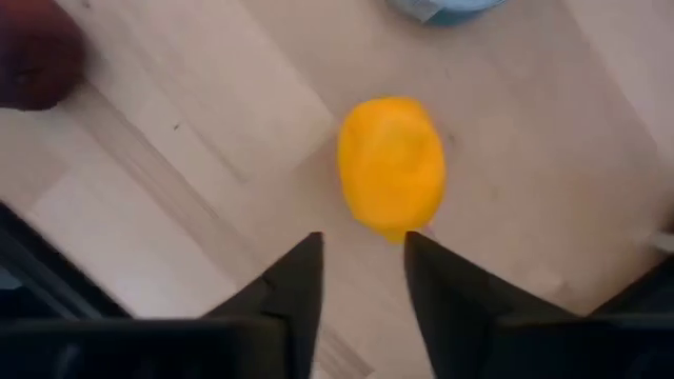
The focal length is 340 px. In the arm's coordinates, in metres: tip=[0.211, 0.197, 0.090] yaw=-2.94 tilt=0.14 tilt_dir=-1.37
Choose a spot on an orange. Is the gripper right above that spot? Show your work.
Orange: pixel (390, 154)
Going straight down, the gripper lands at: (357, 201)
Gap right in the picture ≈ 0.015 m
Gap up in the picture ≈ 0.022 m
Picture right, in the arm's axes = (cos(yaw), sin(yaw)) = (cos(-2.94), sin(-2.94)) = (-0.980, -0.200)
Picture up, in the arm's axes = (-sin(yaw), cos(yaw)) = (0.200, -0.980)
Move = gap right × picture right + gap up × picture up = 0.015 × (-0.980, -0.200) + 0.022 × (0.200, -0.980) = (-0.010, -0.025) m
New position = tip + move = (0.211, 0.197) + (-0.010, -0.025) = (0.201, 0.172) m
Length of the move = √((-0.010)² + (-0.025)²) = 0.027 m
Lined up (within 0.02 m)? 0.027 ≥ 0.02, so no
